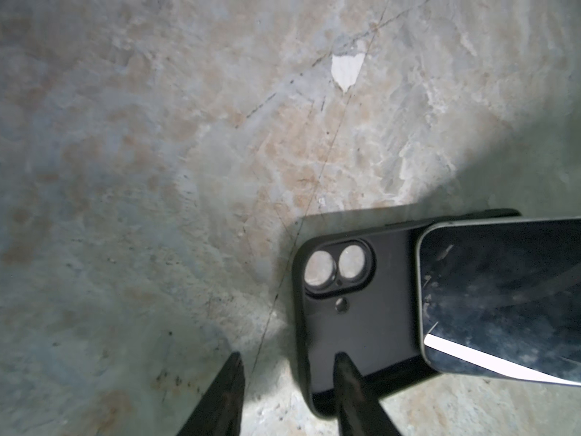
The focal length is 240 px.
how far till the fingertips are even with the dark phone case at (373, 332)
approx. 0.9 inches

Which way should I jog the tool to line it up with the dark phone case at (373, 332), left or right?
right

